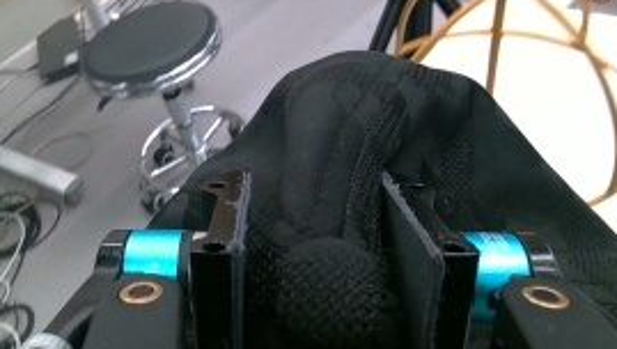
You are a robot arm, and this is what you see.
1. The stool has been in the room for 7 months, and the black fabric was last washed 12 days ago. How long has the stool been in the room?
The stool has been in the room for 7 months.
2. How much distance separates the camera from the point at (524, 288)?
7.3 cm
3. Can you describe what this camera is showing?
Two black gripper jaws with bright blue parts are positioned around a piece of dark, textured fabric. Behind it are a round wheeled stool on a grey floor, some loose cables on the left, and a pale surface with orange-tan cords on the right.
4. which one closer to camera, the point at (60, 115) or the point at (65, 184)?
The point at (65, 184)
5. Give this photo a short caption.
A gripper reaches for black knitted fabric in a cluttered workspace.
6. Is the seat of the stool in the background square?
No, the stool's seat is round.
